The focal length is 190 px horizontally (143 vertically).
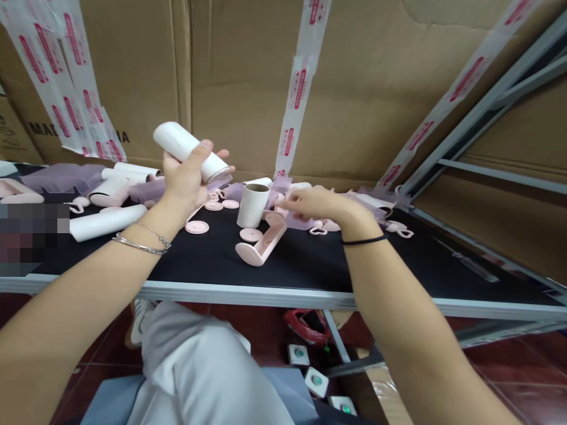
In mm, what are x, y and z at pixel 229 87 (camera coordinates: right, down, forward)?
(-114, -345, 372)

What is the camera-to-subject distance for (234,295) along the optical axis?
0.211 m

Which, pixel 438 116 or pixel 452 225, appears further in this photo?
pixel 452 225

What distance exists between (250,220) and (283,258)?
0.320 feet

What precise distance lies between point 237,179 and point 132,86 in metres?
0.340

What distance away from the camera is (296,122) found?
1.482ft

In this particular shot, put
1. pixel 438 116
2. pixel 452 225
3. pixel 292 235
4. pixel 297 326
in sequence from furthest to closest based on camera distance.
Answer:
pixel 297 326 > pixel 452 225 > pixel 438 116 > pixel 292 235

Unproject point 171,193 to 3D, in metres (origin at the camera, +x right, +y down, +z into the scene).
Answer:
(-0.128, -0.030, 0.191)

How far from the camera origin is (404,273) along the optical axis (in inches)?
9.21

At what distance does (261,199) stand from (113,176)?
1.115 ft

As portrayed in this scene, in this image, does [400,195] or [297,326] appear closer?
[400,195]

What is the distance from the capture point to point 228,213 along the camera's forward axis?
0.363 m

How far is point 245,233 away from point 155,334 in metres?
0.420

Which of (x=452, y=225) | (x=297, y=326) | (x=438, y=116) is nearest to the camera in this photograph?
(x=438, y=116)

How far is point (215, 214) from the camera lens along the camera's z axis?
1.144 ft

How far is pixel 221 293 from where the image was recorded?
20.6 cm

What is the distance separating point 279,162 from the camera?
0.511 metres

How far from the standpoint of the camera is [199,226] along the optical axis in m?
0.293

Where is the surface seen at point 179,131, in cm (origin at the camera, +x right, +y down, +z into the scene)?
(-12.8, -13.4, 20.6)

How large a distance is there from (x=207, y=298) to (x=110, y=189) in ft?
1.020

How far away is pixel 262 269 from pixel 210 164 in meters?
0.201

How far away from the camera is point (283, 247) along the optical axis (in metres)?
0.318
